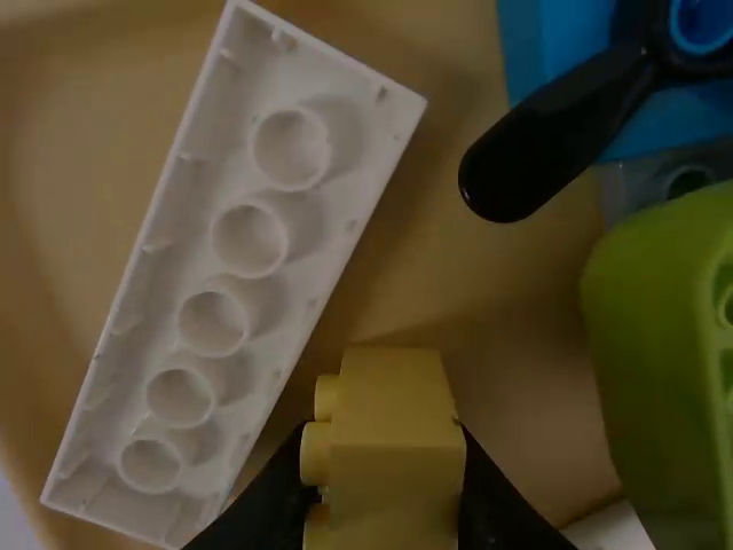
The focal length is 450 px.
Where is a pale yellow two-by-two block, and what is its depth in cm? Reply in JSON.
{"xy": [383, 447], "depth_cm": 6.3}
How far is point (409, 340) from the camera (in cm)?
9.6
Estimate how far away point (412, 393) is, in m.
0.077
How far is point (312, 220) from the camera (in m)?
0.078
